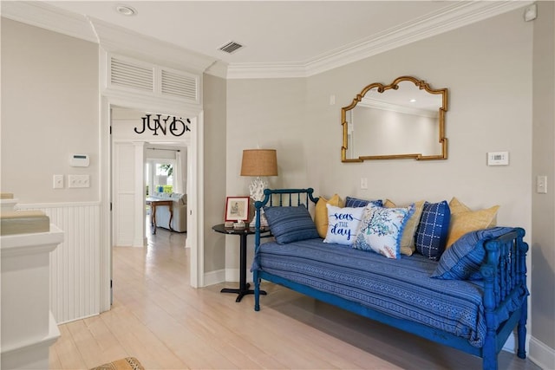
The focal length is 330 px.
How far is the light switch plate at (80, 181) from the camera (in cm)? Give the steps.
Endpoints: (67, 181), (90, 181)
Physical span ≈ 19.5 cm
Span in pixels = 90 − 67 = 23 px
Distance from the camera = focal length × physical span ÷ span in pixels = 330 × 19.5 ÷ 23 = 279.8 cm
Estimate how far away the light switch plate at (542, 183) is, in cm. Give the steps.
Endpoints: (541, 175), (541, 193)
Physical span ≈ 12.1 cm
Span in pixels = 193 − 175 = 18 px
Distance from the camera = focal length × physical span ÷ span in pixels = 330 × 12.1 ÷ 18 = 221.8 cm
